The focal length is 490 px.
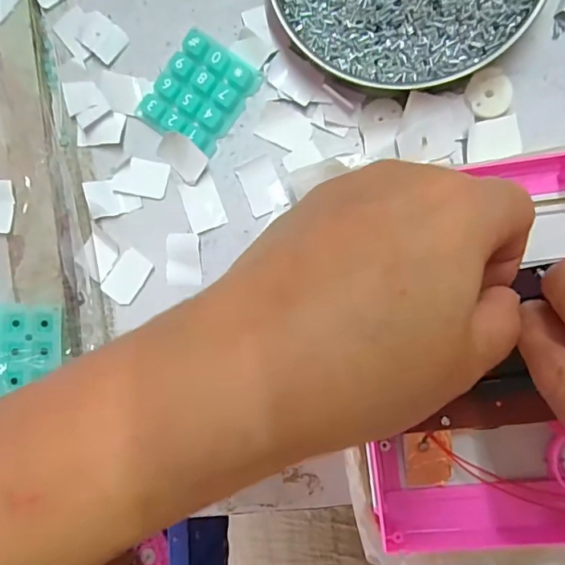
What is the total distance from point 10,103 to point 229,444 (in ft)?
0.855

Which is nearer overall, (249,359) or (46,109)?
(249,359)

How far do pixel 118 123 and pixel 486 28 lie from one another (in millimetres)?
196

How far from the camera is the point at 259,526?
0.333 meters

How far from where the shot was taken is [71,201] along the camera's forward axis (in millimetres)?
276

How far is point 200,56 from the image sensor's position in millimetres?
265

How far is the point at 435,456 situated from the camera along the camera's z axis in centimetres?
22.1

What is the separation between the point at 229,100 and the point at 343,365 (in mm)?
195

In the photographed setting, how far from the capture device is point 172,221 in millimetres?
271

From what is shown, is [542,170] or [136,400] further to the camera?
[542,170]

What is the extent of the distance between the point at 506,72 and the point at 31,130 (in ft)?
0.848

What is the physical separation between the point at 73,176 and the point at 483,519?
10.75 inches

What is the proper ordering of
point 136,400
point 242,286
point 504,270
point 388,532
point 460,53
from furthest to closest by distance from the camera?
point 460,53, point 388,532, point 504,270, point 242,286, point 136,400

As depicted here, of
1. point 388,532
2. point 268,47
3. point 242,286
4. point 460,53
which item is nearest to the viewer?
point 242,286

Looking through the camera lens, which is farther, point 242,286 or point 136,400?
point 242,286

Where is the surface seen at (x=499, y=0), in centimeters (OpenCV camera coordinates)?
(10.2, -13.2, 22.8)

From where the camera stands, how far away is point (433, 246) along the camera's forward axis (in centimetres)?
12.1

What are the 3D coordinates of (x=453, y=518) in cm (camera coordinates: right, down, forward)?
(7.6, 10.5, 21.6)

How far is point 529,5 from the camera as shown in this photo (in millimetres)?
230

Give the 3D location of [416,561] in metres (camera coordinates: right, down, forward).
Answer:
(0.060, 0.125, 0.218)

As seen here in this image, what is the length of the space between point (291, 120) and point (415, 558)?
0.730ft

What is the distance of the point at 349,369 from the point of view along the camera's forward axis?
0.111 m

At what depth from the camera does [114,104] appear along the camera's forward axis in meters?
0.274
